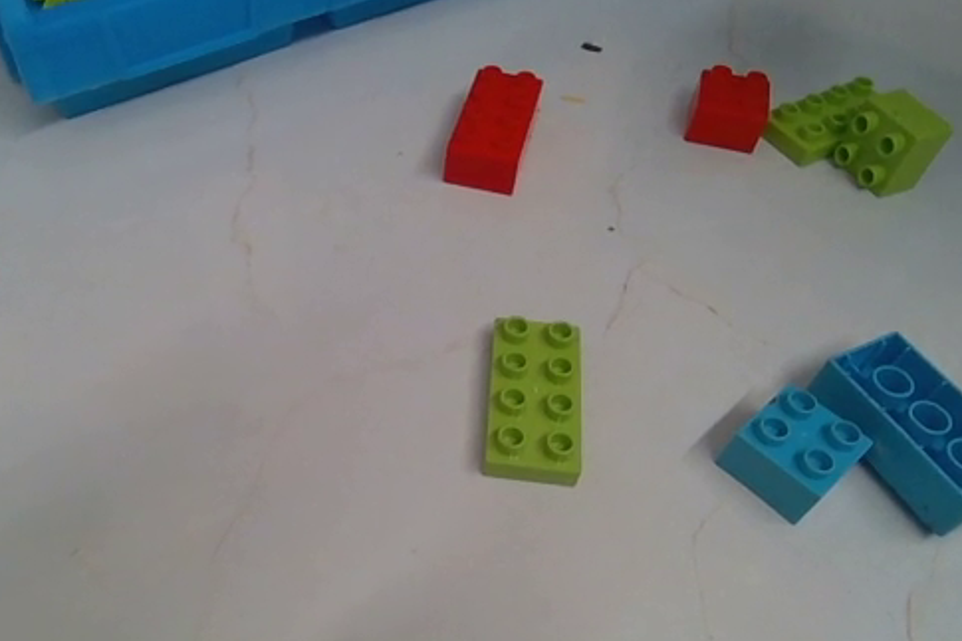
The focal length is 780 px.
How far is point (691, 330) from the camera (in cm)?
29.9
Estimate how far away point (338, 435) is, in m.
0.271
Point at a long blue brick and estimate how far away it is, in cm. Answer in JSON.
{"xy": [923, 427], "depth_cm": 24.7}
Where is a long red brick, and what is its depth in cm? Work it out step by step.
Pixel: (494, 131)
Edges: (456, 117), (527, 138)
Size in the image = sqrt((527 - 456)^2 + (138 - 117)^2) = 74 px
True size ≈ 3.3 cm
Depth = focal length * true size / size in the image = 780 * 3.3 / 74 = 34.8 cm
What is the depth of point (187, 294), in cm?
30.9
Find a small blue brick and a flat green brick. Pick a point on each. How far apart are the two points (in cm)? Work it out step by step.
Small blue brick: pixel (798, 451), depth ≈ 24.7 cm
Flat green brick: pixel (534, 397), depth ≈ 26.9 cm
Gap across the image ≈ 8.2 cm
Depth gap = 26.9 - 24.7 = 2.2 cm
Total distance = sqrt(gap across the image^2 + depth gap^2) = sqrt(8.2^2 + 2.2^2) = 8.5 cm
